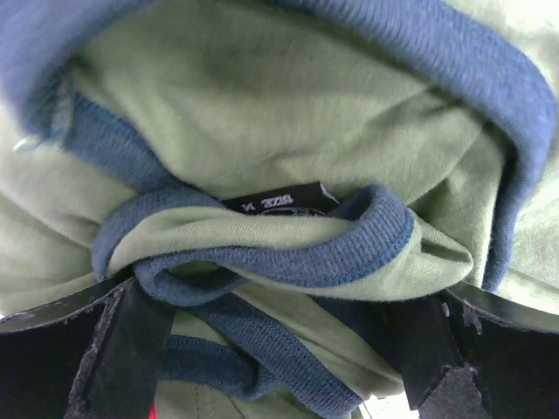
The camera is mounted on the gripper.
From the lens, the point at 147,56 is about 8.2 centimeters away.
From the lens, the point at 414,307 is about 10.9 centimeters away.
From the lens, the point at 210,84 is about 8.6 centimeters away.
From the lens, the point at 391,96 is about 8.3 centimeters away.
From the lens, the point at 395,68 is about 8.1 centimeters away.
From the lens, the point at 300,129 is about 8.5 centimeters away.
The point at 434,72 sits 7.7 centimeters from the camera.
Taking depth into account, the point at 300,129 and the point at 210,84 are 2.5 centimeters apart.
